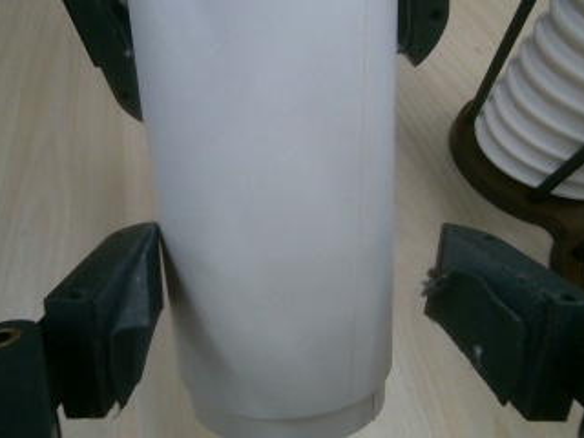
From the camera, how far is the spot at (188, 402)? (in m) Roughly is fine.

0.16

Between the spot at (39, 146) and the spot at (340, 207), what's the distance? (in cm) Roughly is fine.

22

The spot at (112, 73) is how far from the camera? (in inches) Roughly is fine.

4

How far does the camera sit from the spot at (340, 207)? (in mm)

80

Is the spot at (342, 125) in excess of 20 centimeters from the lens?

No.

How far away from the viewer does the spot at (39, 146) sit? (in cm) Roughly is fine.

22

